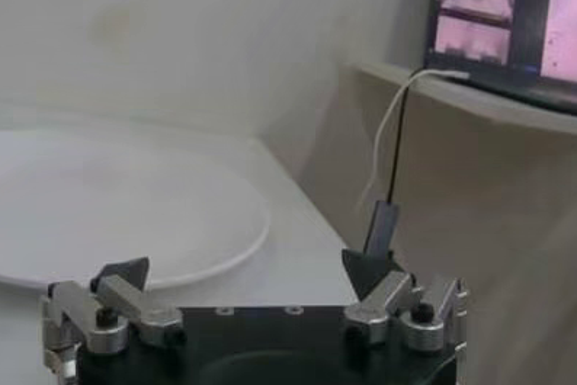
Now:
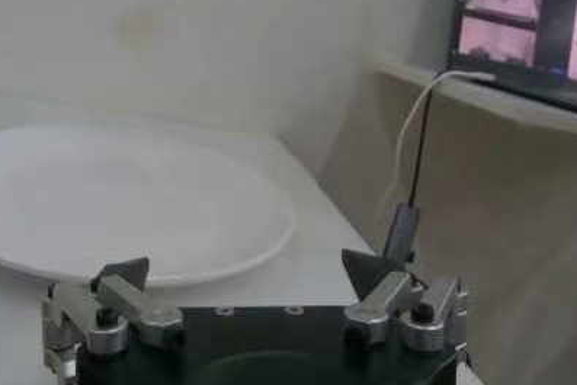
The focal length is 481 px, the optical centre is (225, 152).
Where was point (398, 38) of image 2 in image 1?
[376, 37]
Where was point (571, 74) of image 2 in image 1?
[544, 72]
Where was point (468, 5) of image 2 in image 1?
[444, 4]
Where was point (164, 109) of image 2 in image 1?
[144, 111]
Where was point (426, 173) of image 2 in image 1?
[405, 171]
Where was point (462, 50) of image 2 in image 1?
[438, 48]
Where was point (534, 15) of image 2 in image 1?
[507, 13]
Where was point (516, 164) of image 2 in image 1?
[493, 161]
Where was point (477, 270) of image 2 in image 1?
[457, 266]
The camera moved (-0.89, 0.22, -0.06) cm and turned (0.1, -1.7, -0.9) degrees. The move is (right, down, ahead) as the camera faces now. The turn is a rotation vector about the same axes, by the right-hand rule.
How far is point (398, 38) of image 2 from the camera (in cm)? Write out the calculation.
Match in image 1: (376, 37)
Lens distortion: small
Without the rotation = (376, 37) rotated by (-0.1, 1.7, 0.9) degrees = (394, 39)
Parallax in x = 394 - 398 = -4 px, too small to triangulate
Depth ≈ 79.2 cm
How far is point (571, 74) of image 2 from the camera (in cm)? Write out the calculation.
Match in image 1: (544, 72)
Lens distortion: small
Without the rotation = (544, 72) rotated by (-0.1, 1.7, 0.9) degrees = (566, 76)
Parallax in x = 566 - 571 = -5 px, too small to triangulate
Depth ≈ 75.3 cm
